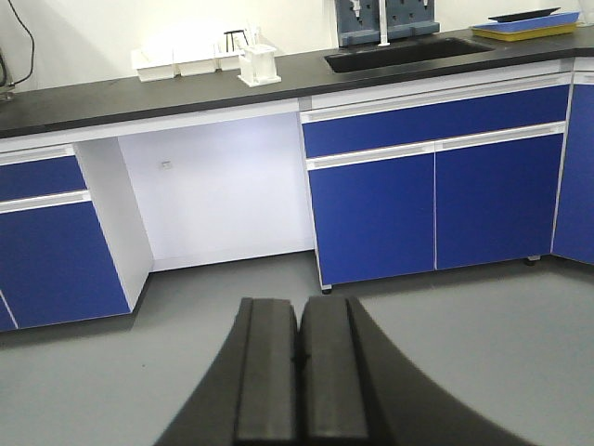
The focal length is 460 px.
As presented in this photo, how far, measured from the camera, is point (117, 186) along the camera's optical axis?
5.296 feet

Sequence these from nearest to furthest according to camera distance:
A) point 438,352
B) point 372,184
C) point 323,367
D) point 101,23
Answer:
point 323,367, point 438,352, point 372,184, point 101,23

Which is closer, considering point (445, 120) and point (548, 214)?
point (445, 120)

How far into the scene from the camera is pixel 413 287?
160.7cm

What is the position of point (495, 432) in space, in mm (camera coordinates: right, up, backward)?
(29, -33, -67)

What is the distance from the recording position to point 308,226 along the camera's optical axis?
187.0 centimetres

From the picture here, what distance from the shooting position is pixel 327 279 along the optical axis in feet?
5.127

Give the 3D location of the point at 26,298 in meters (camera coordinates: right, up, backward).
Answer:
(-0.902, -0.304, -1.540)

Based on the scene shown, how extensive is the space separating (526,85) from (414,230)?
53.4cm

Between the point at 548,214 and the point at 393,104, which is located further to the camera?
the point at 548,214

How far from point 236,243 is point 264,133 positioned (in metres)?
0.481

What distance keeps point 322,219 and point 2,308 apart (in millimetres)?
1114

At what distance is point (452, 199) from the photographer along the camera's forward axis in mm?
1458

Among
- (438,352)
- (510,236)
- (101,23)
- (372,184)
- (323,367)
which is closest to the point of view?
(323,367)

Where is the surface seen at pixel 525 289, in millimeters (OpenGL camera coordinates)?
(747, -268, -1515)

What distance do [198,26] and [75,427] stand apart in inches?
58.72

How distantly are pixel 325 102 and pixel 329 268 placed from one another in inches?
22.02

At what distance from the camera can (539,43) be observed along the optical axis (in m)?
1.386

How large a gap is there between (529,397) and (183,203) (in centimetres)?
130.8

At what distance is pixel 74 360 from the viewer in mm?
1520

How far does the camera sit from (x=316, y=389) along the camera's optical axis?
0.084m

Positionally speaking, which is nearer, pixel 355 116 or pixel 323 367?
pixel 323 367

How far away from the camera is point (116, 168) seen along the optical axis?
162.4 cm
